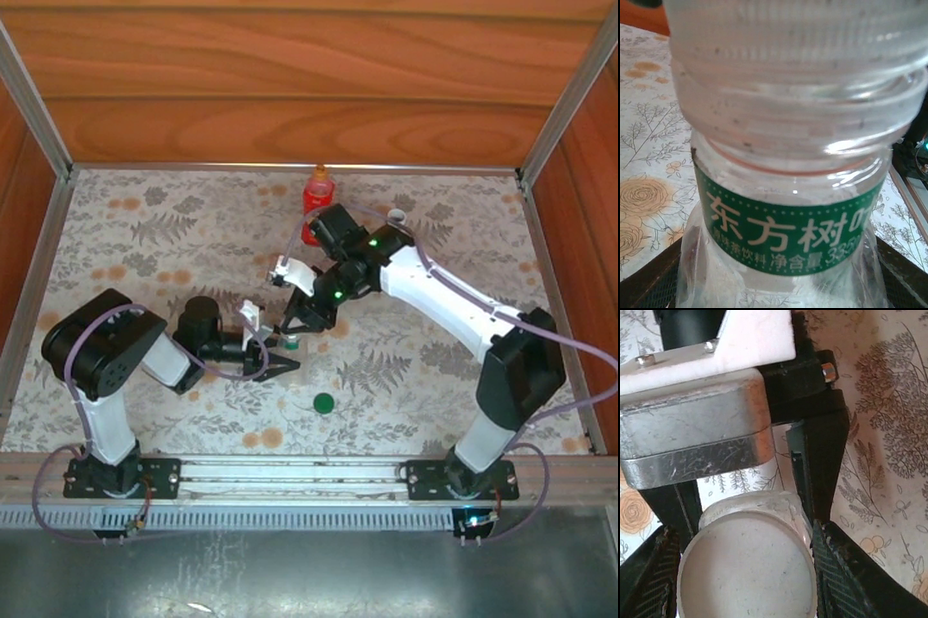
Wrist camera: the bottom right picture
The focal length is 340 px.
[INFO] the cap at (745, 584) in-plane gripper correction: 0.0 inches to the right, 0.3 inches down
[INFO] camera range to the cap at (745, 584): 3.6 inches
